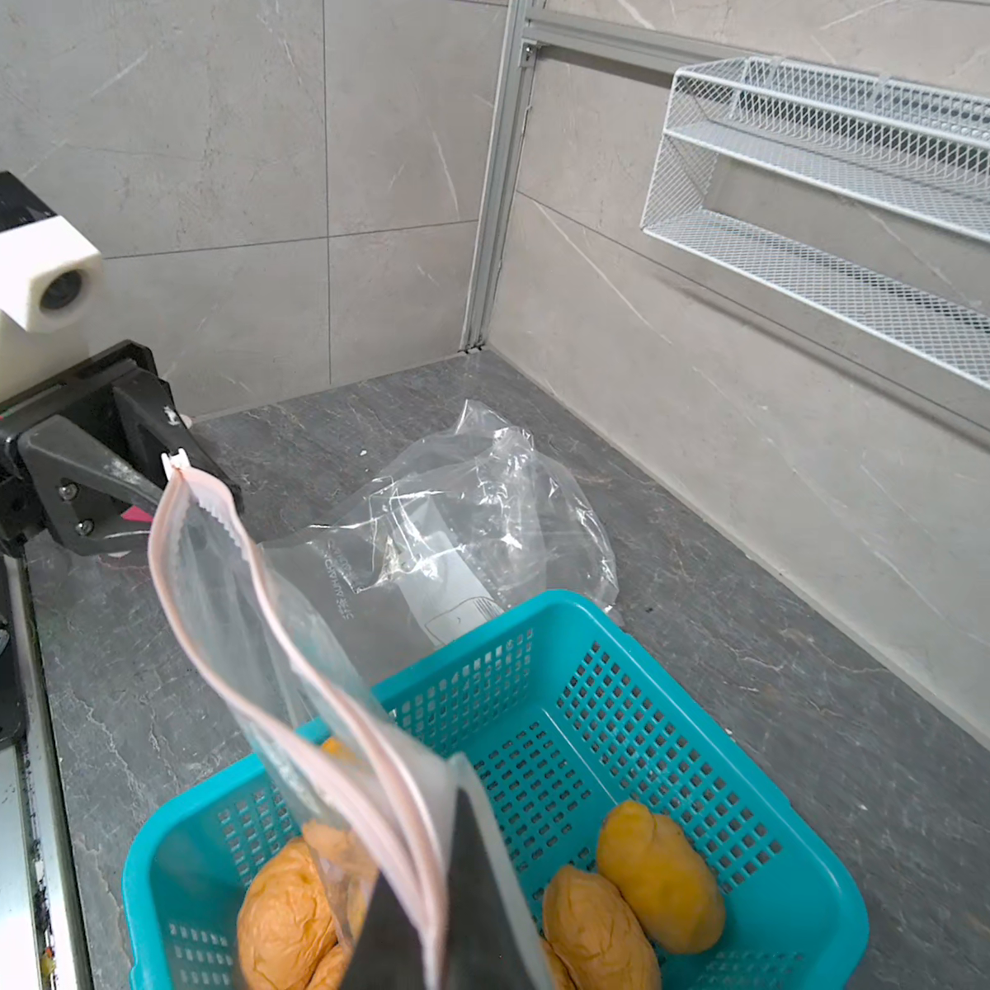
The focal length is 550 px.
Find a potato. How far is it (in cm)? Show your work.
Pixel: (648, 857)
Edge pixels: (628, 904), (695, 852)
Apparent span = sqrt((695 - 628)**2 + (904 - 852)**2) = 85 px
True span ~ 5.4 cm
Depth = focal length * true span / apparent span = 550 * 5.4 / 85 = 34.9 cm
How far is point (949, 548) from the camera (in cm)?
52.3
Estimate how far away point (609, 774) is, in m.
0.441
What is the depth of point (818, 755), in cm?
48.9
